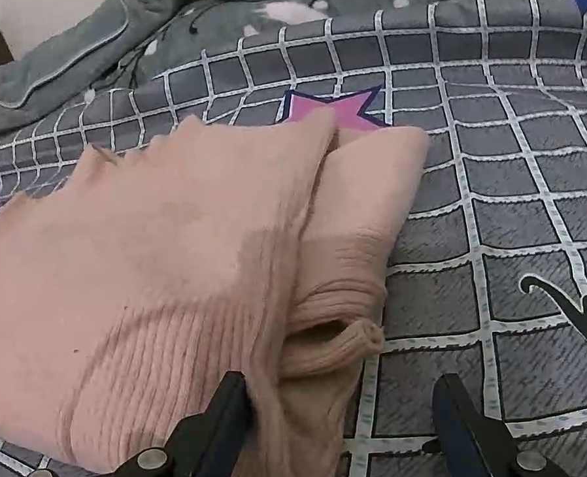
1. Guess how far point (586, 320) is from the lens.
4.2 in
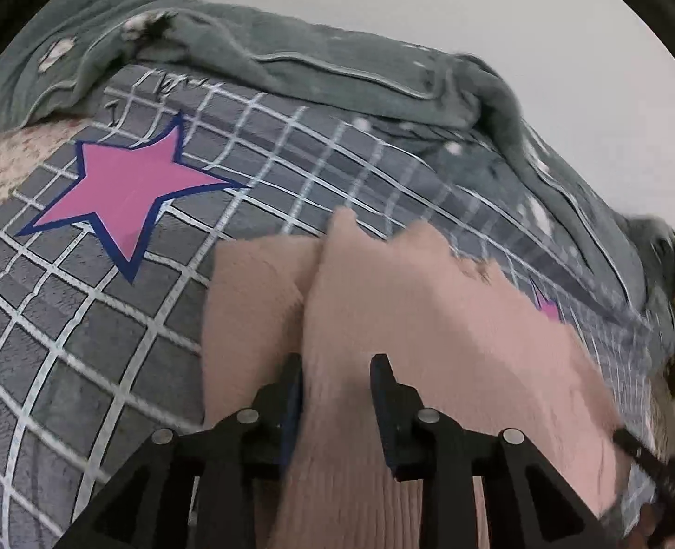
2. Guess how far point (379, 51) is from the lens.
11.5 in
